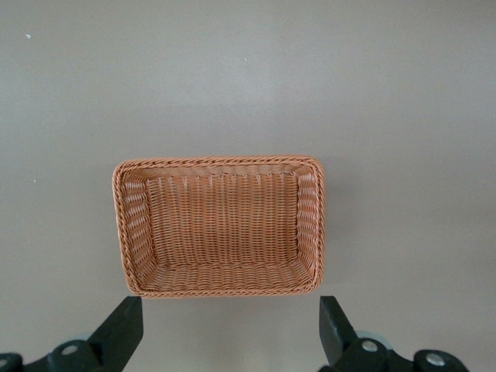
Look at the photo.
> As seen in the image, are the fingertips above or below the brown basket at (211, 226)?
below
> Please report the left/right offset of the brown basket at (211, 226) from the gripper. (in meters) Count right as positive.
-0.063
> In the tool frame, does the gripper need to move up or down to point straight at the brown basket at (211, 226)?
down
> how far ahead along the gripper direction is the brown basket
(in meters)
0.390
